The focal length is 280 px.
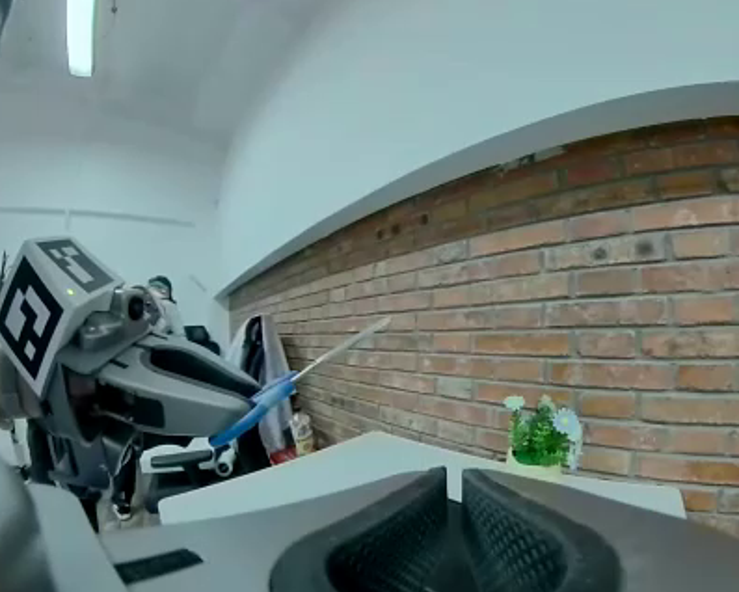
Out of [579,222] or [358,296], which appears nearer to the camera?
[579,222]

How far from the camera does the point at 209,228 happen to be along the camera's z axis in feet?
10.249

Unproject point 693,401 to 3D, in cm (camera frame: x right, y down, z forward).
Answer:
(55.2, 17.6, 25.7)

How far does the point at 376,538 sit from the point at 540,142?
0.668 metres

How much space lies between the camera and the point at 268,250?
1483mm

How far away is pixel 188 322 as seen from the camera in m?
2.872

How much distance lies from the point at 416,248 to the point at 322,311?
1.959 ft

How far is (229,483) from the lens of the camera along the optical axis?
0.568m

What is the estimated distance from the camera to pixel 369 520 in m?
0.064

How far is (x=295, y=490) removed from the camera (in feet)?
1.774

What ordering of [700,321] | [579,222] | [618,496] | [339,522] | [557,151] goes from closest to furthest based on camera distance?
[339,522] → [700,321] → [618,496] → [579,222] → [557,151]

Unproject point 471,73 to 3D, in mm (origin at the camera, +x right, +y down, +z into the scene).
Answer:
(205, -535, 550)

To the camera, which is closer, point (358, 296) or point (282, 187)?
point (358, 296)

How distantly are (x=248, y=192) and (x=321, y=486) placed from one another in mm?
1970

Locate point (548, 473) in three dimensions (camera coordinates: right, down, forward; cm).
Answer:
(28.5, 30.1, 34.7)

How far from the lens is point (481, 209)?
0.668 meters

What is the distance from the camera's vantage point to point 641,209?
36.7 cm

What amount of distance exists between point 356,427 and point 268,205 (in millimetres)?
1216

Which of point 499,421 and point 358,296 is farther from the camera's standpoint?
point 358,296

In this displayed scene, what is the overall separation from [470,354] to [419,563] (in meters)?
0.637

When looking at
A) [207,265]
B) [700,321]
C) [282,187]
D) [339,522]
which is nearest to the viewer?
[339,522]

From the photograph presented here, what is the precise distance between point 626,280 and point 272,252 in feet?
4.719

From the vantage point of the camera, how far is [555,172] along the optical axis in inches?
20.27
